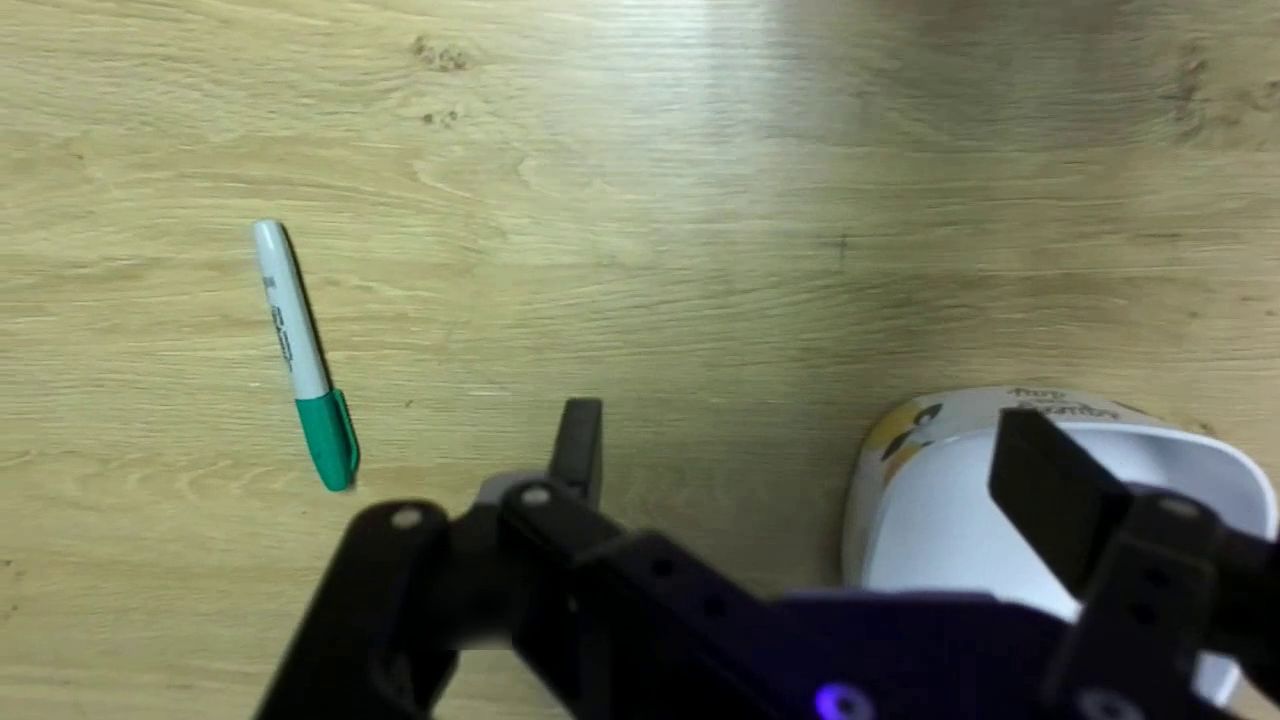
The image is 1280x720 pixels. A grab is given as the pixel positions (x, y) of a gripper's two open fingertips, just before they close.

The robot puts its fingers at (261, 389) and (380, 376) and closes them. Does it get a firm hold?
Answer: Yes

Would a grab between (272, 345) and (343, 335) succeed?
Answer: Yes

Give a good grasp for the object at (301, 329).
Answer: [[278, 361], [347, 350]]

